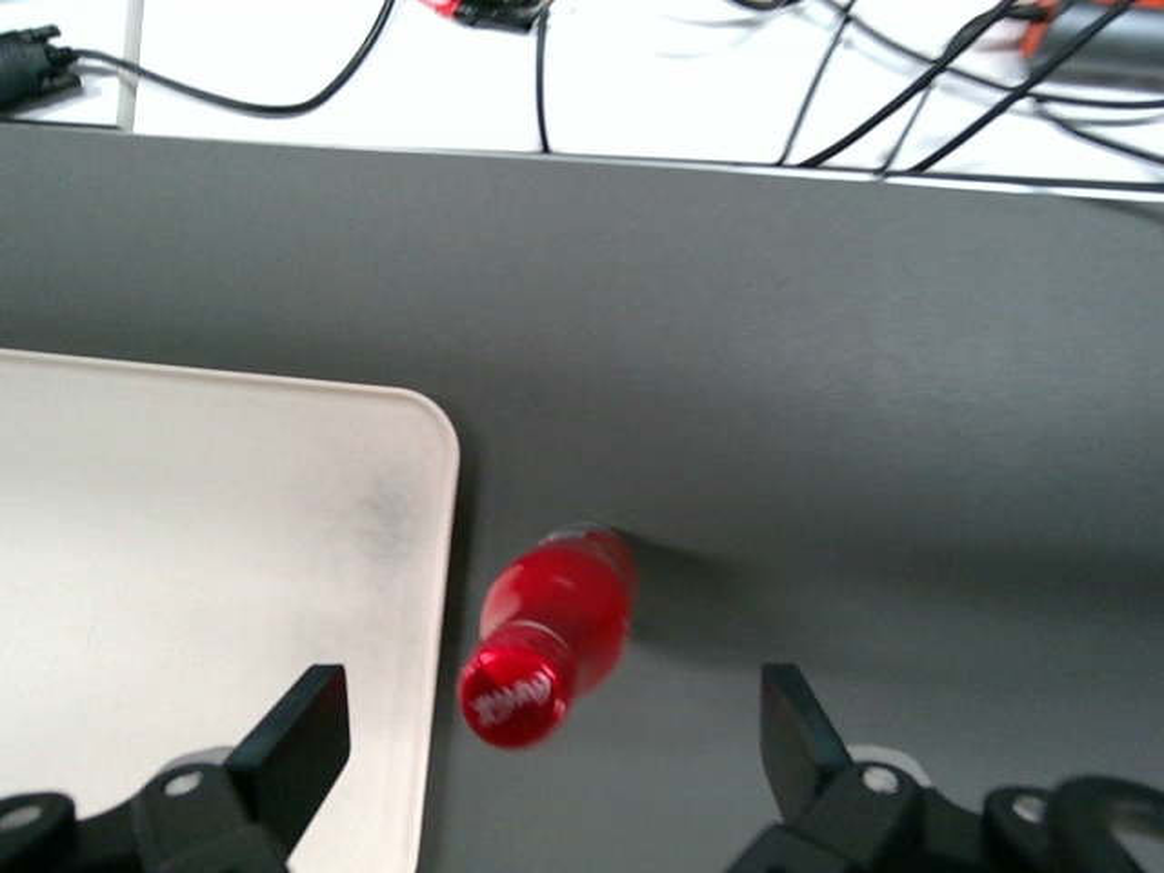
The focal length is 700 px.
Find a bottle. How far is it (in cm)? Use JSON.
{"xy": [555, 613], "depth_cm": 20.5}
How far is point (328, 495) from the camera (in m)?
0.36
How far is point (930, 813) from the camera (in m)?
0.09
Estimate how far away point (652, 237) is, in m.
0.36
